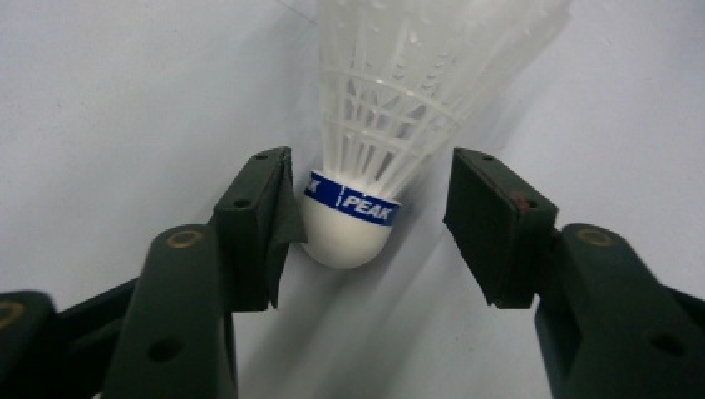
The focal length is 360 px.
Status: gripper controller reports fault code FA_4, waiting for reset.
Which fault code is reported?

FA_4

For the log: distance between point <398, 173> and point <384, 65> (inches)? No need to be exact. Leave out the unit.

1

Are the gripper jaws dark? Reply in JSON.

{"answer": "yes"}

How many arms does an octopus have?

An octopus has eight arms.

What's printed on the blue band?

The word PEAK in white

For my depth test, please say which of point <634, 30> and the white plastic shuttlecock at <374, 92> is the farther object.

point <634, 30>

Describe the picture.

A white plastic shuttlecock with a blue band lies on a pale surface between the two dark jaws of a gripper.

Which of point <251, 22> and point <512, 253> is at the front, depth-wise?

point <512, 253>

